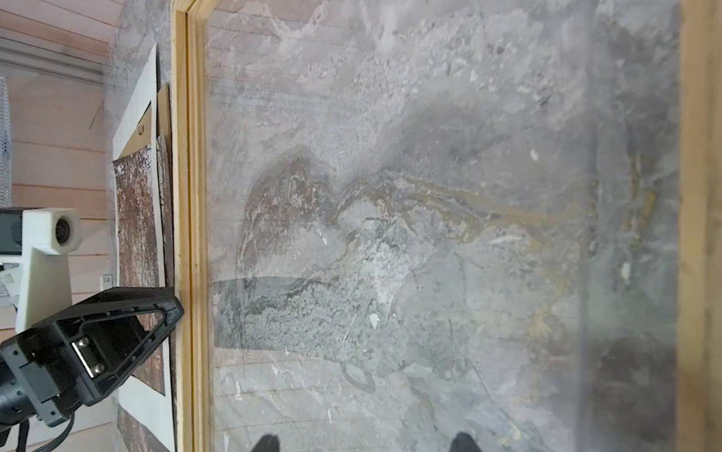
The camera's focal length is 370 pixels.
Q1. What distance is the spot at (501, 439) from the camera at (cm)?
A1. 11.2

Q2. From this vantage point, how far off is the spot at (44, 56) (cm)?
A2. 68.1

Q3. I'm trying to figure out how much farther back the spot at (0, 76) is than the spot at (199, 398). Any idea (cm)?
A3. 27.6

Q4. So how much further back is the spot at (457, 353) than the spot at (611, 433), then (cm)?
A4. 3.4

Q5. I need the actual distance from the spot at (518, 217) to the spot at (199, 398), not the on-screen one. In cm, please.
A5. 29.4

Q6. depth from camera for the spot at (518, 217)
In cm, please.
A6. 11.0

